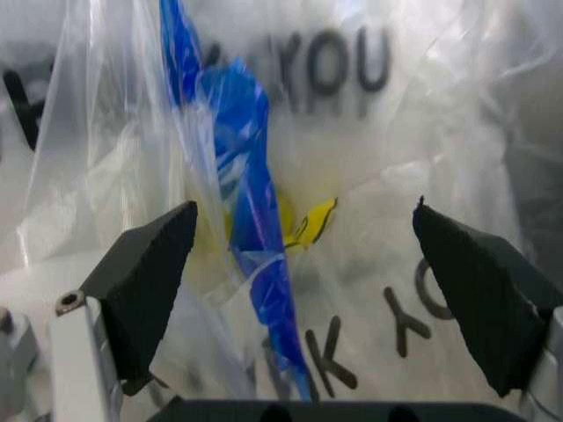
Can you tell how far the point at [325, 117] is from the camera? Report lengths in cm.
The point at [325, 117] sits about 19.5 centimetres away.
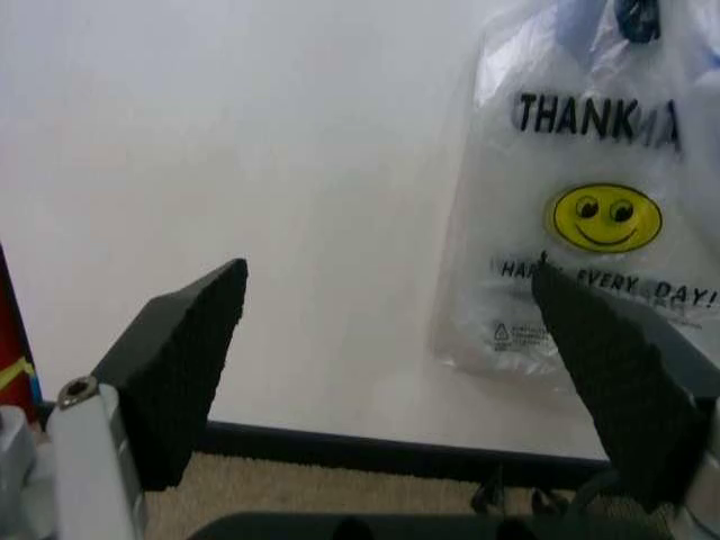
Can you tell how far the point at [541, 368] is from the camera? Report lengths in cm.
The point at [541, 368] sits about 45.3 centimetres away.
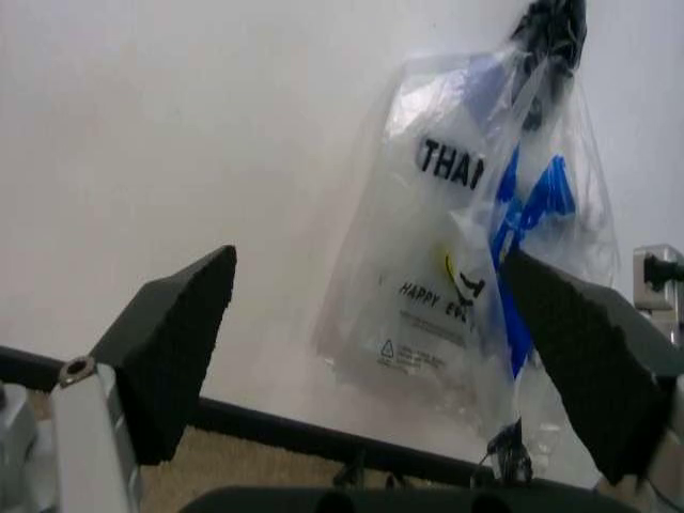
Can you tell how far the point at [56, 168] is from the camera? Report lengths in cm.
The point at [56, 168] sits about 42.2 centimetres away.
